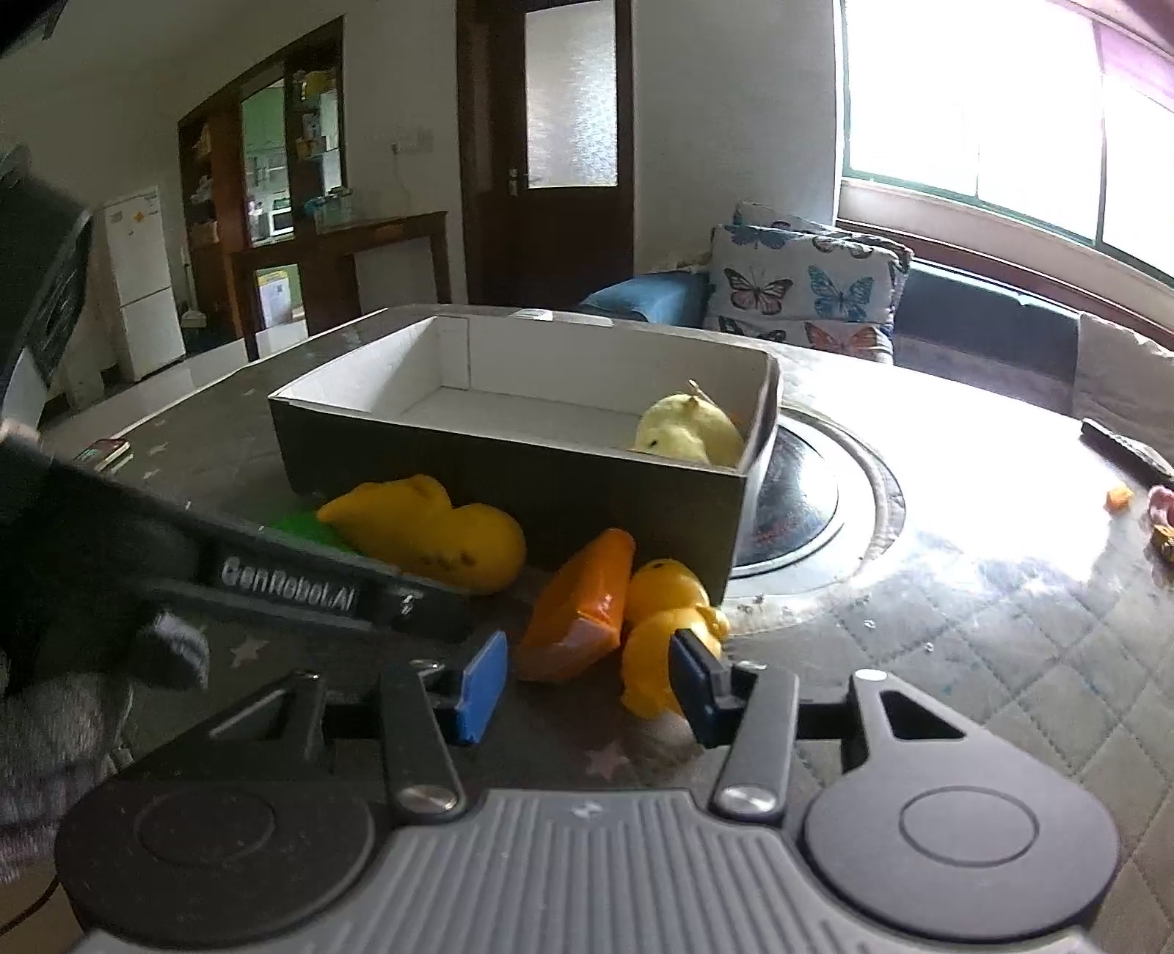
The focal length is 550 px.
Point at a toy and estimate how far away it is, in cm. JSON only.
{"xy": [577, 617], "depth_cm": 18.1}
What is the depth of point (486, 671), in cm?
10.6
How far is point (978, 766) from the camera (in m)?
0.053
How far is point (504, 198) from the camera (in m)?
2.366
